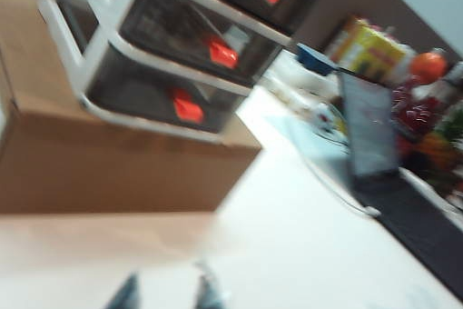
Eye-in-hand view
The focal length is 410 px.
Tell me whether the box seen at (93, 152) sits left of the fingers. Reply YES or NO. YES
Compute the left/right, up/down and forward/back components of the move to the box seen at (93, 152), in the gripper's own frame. left by 3.0 inches, down by 3.1 inches, forward by 7.2 inches
